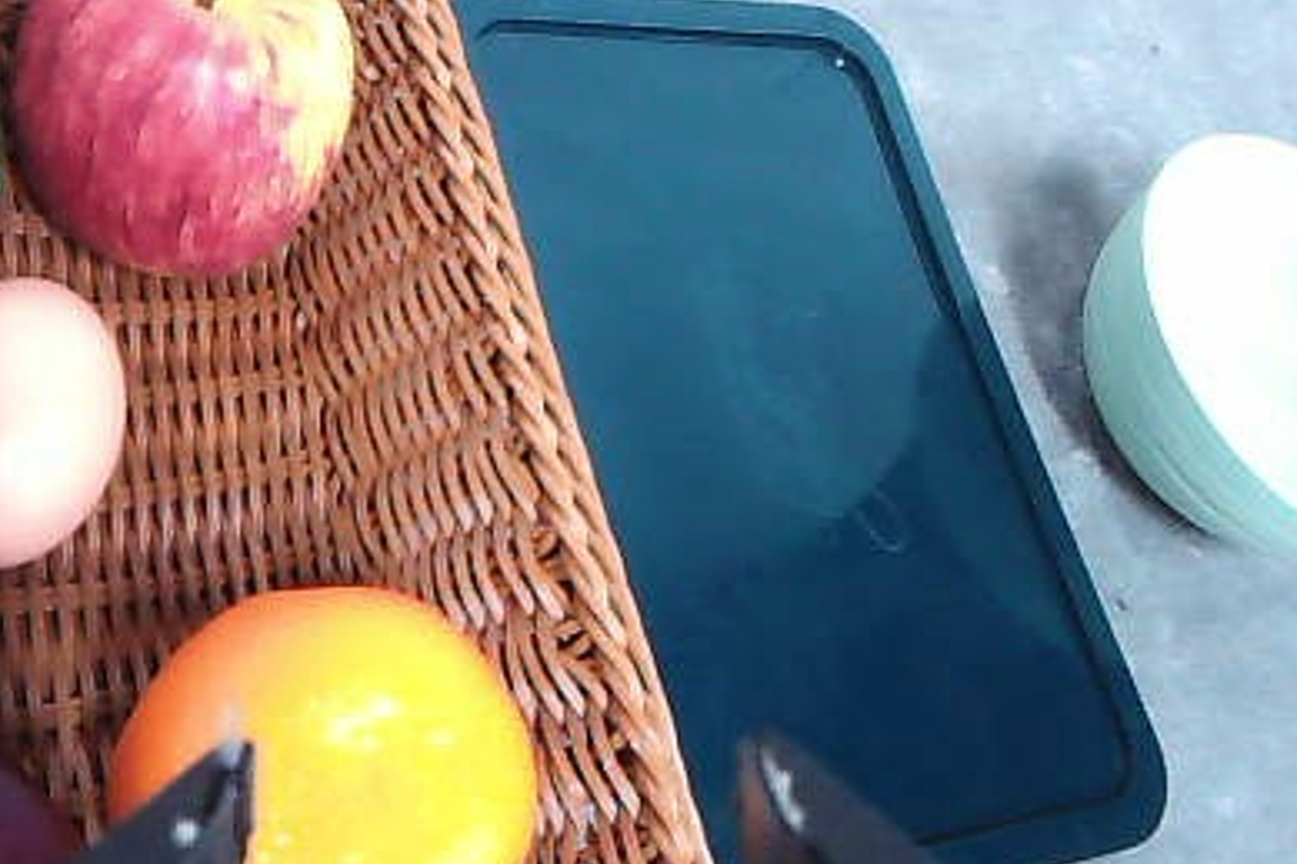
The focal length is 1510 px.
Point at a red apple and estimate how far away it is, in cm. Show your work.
Position in the image: (178, 85)
Edges: (16, 49), (341, 136)
Size in the image = √((341 - 16)² + (136 - 49)²) = 336 px
Physical size ≈ 6.8 cm
Depth = focal length × physical size / size in the image = 1510 × 6.8 / 336 = 30.6 cm
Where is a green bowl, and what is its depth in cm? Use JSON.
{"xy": [1295, 345], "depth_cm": 54.2}
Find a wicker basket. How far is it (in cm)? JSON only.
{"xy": [441, 428], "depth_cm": 33.5}
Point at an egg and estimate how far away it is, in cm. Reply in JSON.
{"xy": [8, 421], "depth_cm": 28.5}
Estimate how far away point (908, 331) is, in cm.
46.2
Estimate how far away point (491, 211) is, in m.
0.338
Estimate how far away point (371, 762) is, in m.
0.264
